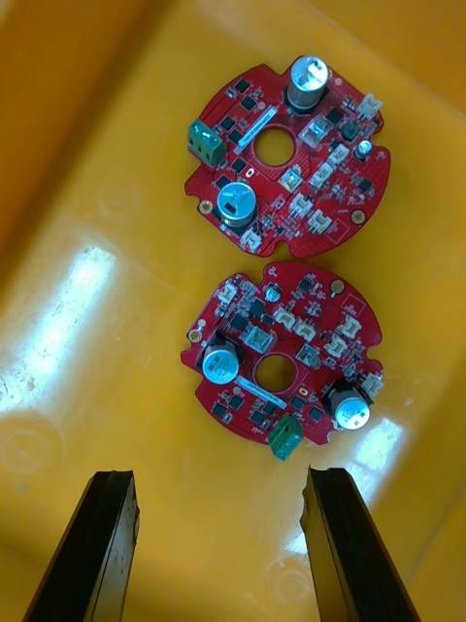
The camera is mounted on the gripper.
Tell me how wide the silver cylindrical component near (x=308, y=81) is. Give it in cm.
Around 1.5 cm, I'd say.
